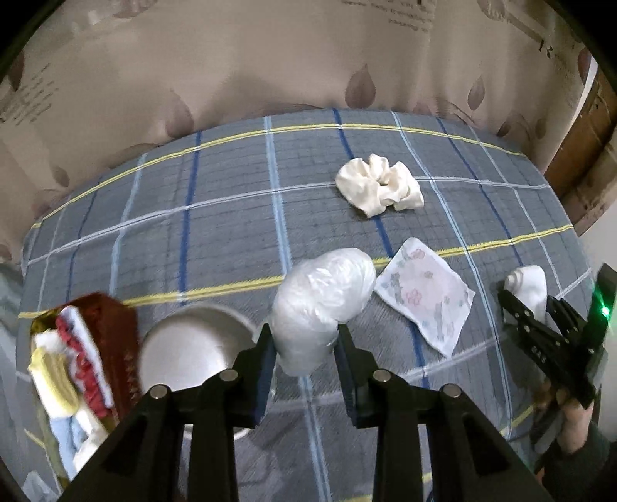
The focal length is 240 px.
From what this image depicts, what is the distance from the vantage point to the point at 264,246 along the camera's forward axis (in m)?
0.23

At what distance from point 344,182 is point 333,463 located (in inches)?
10.51

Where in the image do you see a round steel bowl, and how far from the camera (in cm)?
(185, 351), 14.4 cm

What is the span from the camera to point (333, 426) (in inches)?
6.20

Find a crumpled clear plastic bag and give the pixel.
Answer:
(323, 305)

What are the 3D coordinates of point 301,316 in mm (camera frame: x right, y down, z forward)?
(-2, 23, 105)

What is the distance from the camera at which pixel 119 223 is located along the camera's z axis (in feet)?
0.78

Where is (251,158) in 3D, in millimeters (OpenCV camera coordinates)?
(-68, -138, 276)

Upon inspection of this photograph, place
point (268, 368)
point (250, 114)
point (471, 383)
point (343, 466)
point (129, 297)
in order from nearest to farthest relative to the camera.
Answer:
point (268, 368) < point (343, 466) < point (471, 383) < point (129, 297) < point (250, 114)

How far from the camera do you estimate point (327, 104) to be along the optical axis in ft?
1.01

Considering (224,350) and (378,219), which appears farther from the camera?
(378,219)

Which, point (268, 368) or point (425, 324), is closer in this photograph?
point (268, 368)

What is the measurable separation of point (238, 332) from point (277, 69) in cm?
32.5

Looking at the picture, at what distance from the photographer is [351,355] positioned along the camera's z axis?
8.8 centimetres

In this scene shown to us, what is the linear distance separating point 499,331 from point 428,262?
12.2 centimetres

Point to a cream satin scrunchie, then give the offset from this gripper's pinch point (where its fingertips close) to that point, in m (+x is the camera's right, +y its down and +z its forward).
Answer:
[379, 187], offset (0.075, -0.113, 0.091)

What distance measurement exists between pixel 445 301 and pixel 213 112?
376mm

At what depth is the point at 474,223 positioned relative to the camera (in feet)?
0.80

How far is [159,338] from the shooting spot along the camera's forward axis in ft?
0.48

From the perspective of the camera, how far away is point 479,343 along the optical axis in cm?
18.3
